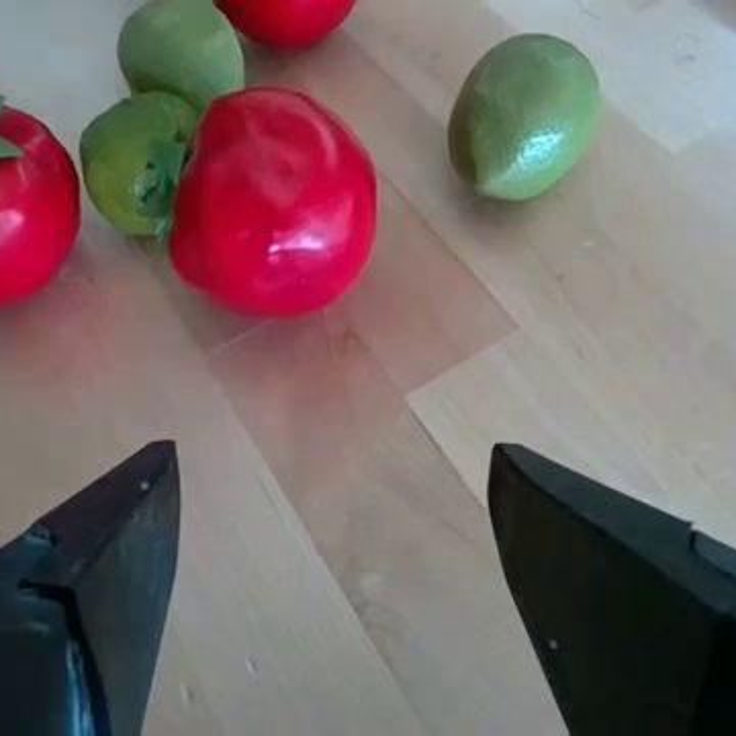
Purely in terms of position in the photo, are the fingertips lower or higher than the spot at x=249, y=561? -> higher
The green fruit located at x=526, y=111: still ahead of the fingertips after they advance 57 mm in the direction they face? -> yes
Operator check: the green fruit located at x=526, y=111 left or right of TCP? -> right
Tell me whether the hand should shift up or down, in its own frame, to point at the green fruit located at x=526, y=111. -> up
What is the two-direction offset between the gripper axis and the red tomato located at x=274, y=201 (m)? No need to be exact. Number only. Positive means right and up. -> (-0.01, 0.03)
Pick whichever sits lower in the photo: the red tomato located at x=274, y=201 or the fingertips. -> the fingertips
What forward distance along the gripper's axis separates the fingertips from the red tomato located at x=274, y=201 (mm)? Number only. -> 93
